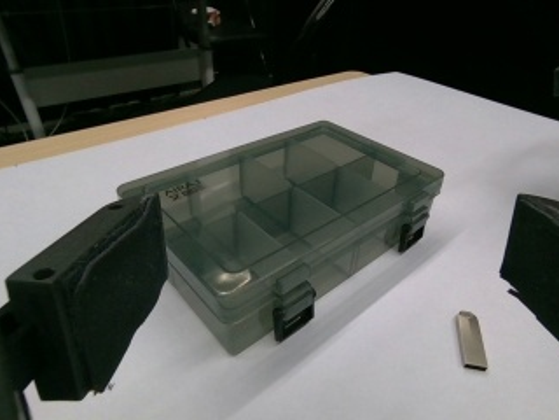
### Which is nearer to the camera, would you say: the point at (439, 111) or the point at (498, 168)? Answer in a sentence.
In the depth comparison of the point at (439, 111) and the point at (498, 168), the closer one is the point at (498, 168).

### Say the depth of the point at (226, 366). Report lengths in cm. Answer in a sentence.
The camera sees the point at (226, 366) at a depth of 20.5 cm.

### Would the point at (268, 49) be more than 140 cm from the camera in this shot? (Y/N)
Y

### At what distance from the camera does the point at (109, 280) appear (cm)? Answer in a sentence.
The depth of the point at (109, 280) is 7.0 cm.

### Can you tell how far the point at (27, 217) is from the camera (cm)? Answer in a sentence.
The camera is separated from the point at (27, 217) by 30.9 cm.

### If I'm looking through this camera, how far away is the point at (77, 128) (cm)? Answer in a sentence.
The point at (77, 128) has a depth from the camera of 184.9 cm.

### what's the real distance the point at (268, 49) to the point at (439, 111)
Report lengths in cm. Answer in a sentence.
Measured in 3D, the distance from the point at (268, 49) to the point at (439, 111) is 198.3 cm.

